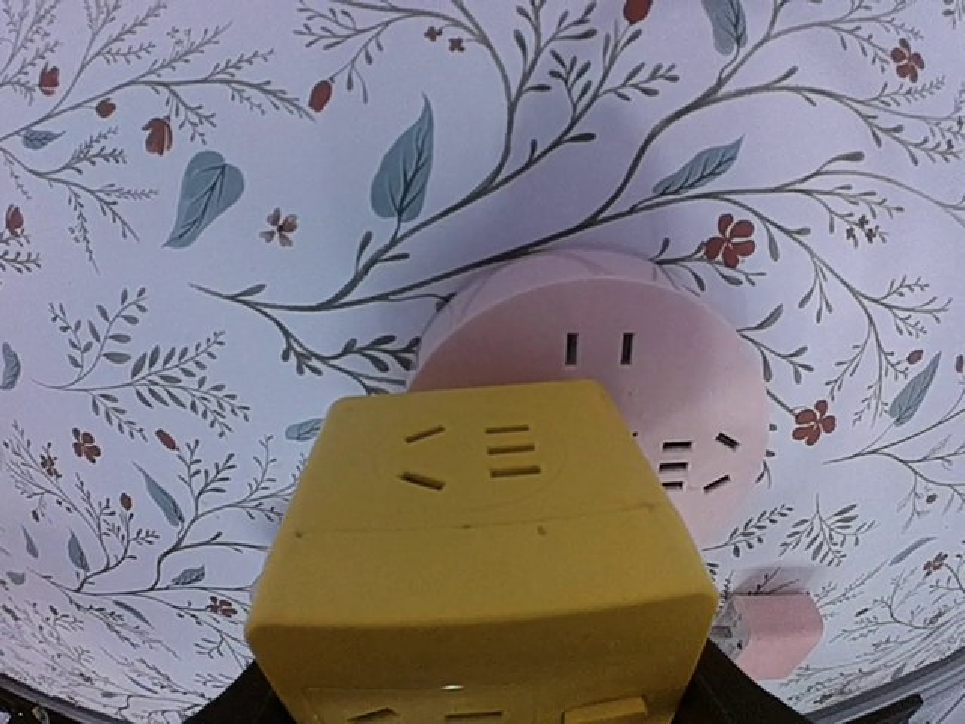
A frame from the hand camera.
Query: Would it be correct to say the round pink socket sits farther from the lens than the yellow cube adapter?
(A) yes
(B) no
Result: (A) yes
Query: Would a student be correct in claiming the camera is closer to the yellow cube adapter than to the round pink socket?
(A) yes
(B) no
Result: (A) yes
